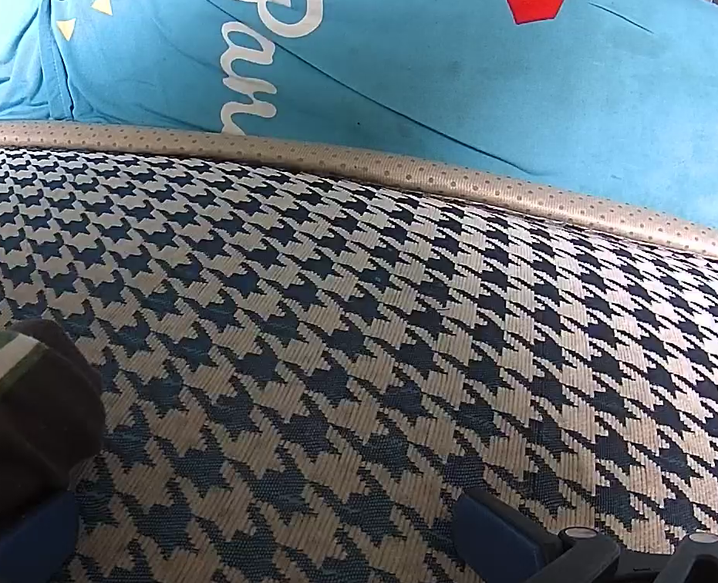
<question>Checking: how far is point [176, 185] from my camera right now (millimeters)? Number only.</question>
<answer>298</answer>
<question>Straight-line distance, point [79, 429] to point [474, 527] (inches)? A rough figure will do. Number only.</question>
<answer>4</answer>
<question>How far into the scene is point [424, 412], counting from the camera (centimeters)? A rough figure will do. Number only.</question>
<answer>18</answer>
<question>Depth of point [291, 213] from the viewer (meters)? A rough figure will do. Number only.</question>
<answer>0.28</answer>
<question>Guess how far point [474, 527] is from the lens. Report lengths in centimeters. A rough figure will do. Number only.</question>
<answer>12</answer>
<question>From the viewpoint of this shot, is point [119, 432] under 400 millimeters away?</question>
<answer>yes</answer>
